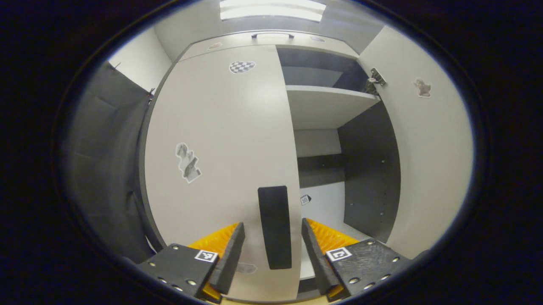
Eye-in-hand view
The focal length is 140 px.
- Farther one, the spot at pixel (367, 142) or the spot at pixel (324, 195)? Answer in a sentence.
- In this photo, of the spot at pixel (367, 142) and the spot at pixel (324, 195), the more distant one is the spot at pixel (324, 195).
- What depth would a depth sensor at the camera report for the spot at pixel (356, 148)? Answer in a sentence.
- The spot at pixel (356, 148) is at a depth of 37.9 centimetres.
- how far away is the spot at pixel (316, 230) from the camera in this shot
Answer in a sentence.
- The picture puts the spot at pixel (316, 230) at a depth of 10.6 centimetres.
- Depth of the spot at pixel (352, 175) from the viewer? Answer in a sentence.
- The camera is separated from the spot at pixel (352, 175) by 41.1 centimetres.
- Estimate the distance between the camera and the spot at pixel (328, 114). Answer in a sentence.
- In camera coordinates, the spot at pixel (328, 114) has a depth of 33.4 centimetres.
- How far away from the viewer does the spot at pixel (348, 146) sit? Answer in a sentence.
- Relative to the camera, the spot at pixel (348, 146) sits at a depth of 41.9 centimetres.
